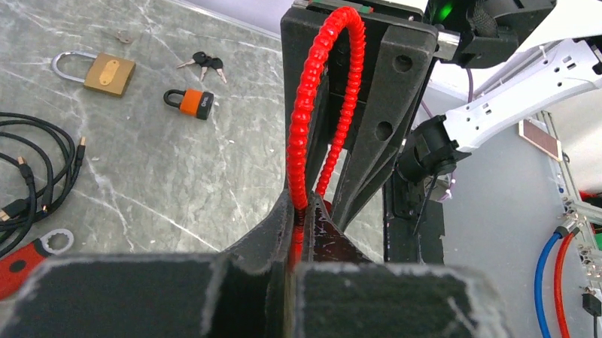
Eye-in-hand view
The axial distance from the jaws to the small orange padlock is 31 cm.
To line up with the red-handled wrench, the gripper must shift left.
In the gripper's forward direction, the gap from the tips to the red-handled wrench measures 5 cm.
